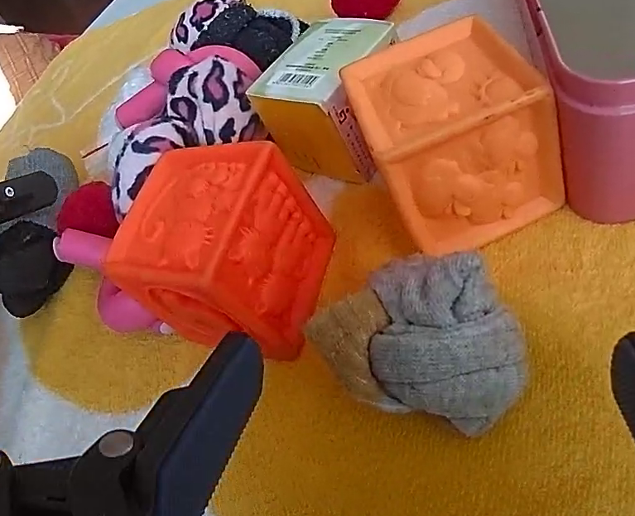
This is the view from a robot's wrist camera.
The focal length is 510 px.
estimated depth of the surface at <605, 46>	7in
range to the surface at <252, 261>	6in
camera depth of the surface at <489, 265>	6in
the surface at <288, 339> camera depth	7in
